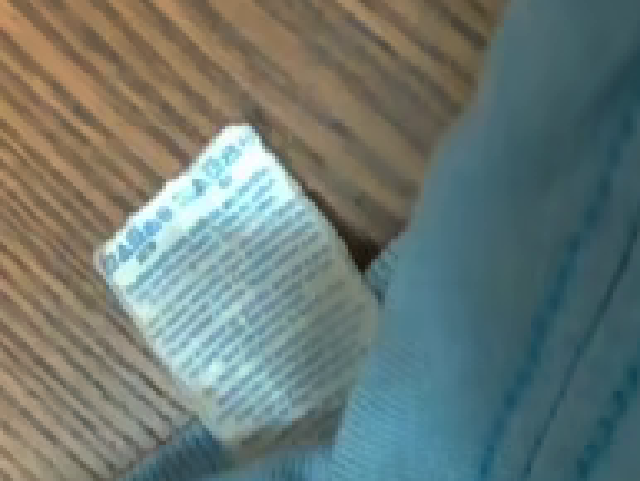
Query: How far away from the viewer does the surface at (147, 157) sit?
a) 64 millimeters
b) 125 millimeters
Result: b
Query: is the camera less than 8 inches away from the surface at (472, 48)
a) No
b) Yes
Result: b
